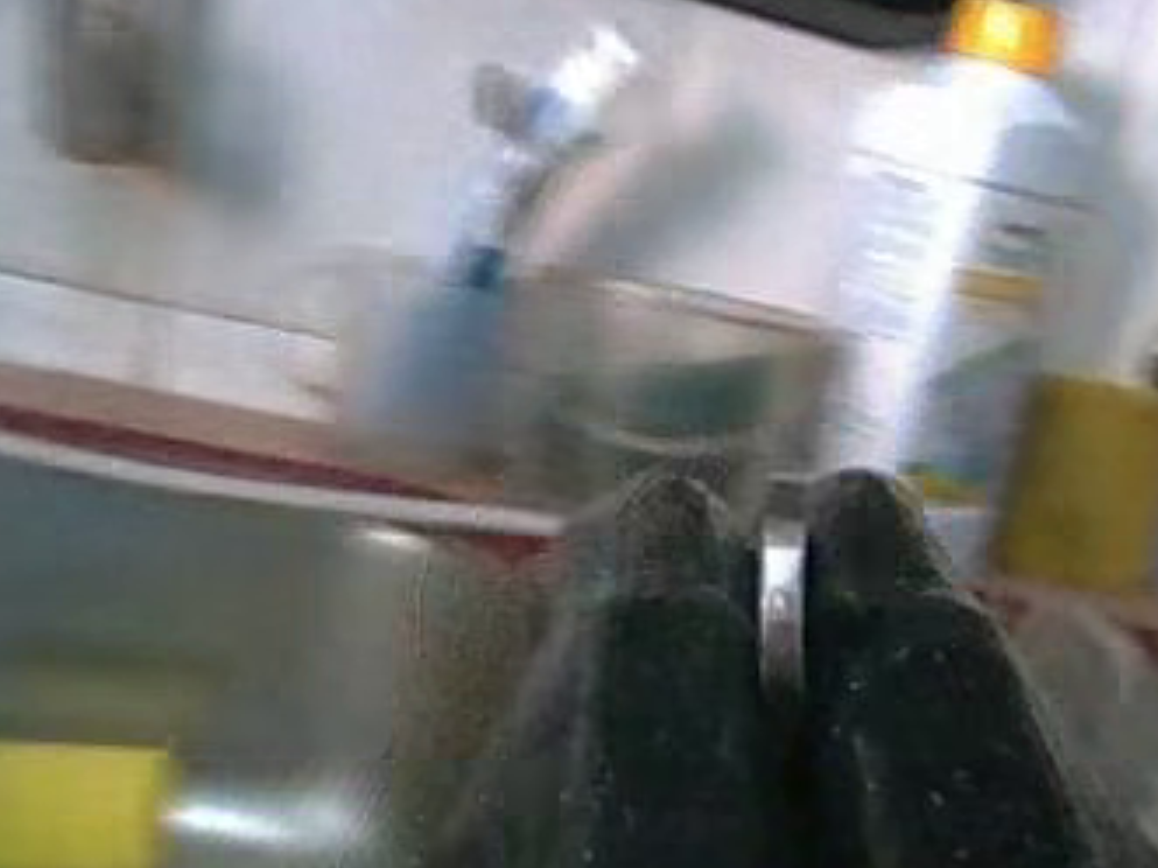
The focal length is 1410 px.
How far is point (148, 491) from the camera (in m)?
0.511
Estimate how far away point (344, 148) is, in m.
0.573
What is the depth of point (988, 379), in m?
0.535
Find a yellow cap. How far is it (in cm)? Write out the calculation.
Pixel: (991, 26)
Endpoints: (954, 18), (1058, 46)
Size in the image = √((1058 - 954)² + (46 - 18)²) = 108 px
Actual size ≈ 4.0 cm
Distance = focal length · actual size / size in the image = 1410 · 4.0 / 108 = 52.2 cm
